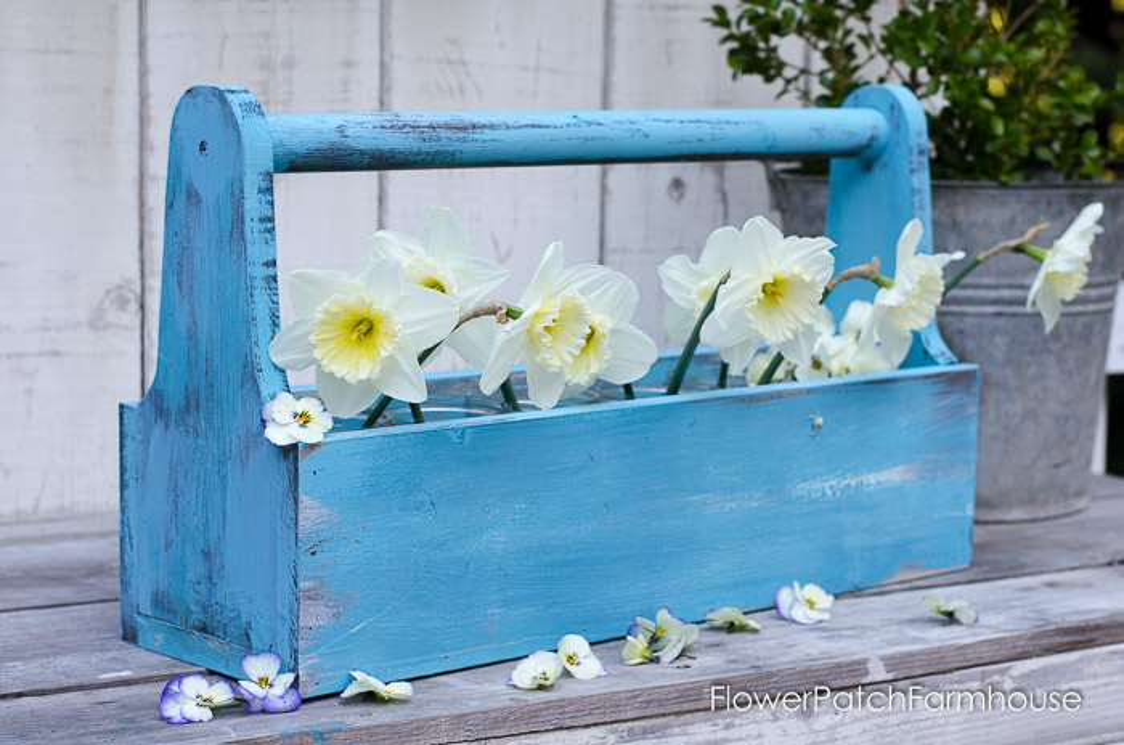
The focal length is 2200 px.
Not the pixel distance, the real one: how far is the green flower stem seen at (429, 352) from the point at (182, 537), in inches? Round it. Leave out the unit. 6
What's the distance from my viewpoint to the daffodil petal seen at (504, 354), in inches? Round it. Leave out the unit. 42
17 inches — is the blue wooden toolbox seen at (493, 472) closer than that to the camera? nope
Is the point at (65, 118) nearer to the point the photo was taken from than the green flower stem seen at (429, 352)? nope
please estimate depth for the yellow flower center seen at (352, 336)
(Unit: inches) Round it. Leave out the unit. 41
